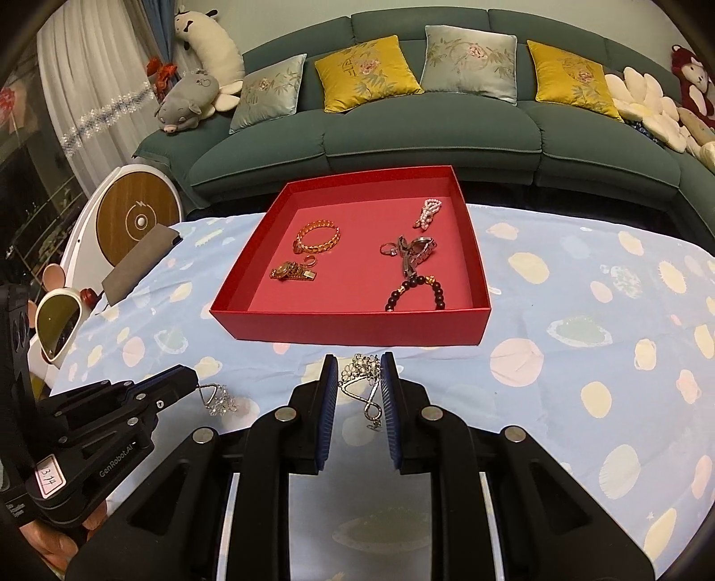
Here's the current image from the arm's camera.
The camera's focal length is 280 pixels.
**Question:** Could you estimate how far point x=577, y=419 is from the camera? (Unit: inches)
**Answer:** About 5.6 in from the camera.

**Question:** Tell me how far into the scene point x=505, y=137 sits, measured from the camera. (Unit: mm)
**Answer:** 632 mm, roughly.

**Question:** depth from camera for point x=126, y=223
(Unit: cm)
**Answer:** That's 80.5 cm.

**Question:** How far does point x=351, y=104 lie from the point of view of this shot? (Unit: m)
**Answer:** Looks like 0.945 m.

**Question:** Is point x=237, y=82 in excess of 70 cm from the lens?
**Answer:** Yes

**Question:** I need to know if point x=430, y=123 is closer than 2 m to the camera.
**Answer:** Yes

